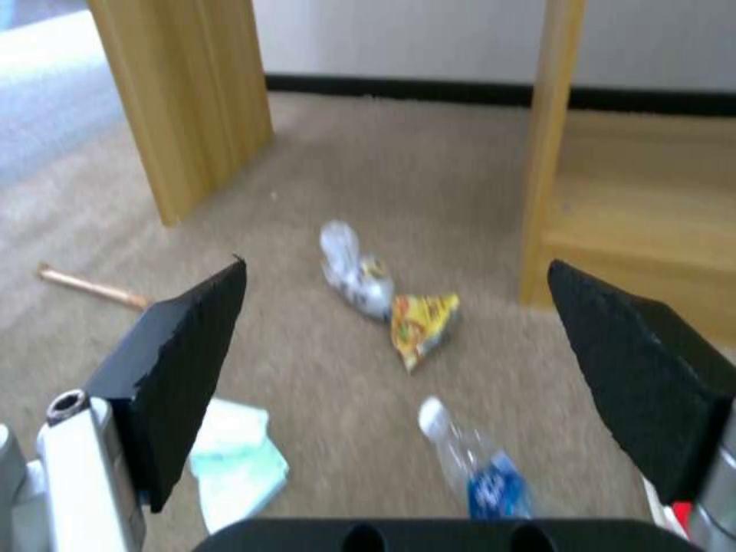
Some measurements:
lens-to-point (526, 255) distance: 49.1 centimetres
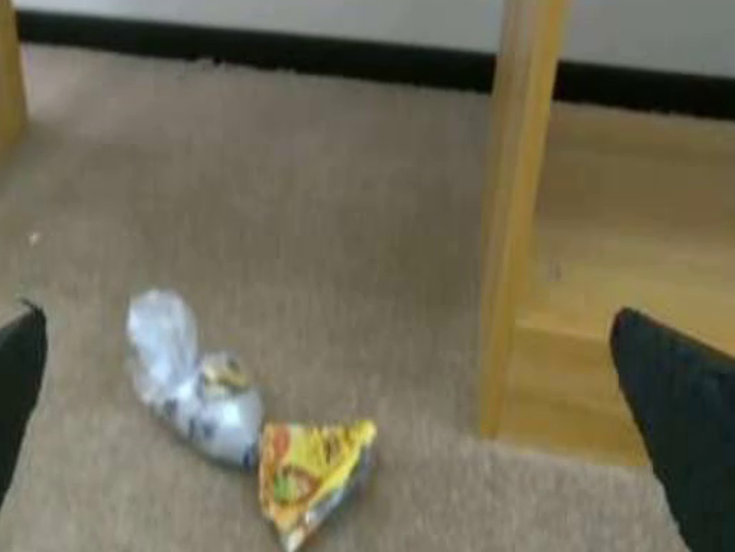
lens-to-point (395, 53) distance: 113.1 centimetres
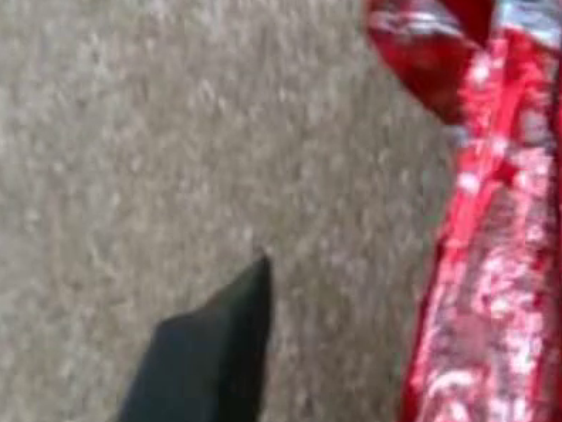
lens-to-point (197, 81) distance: 14.9 centimetres
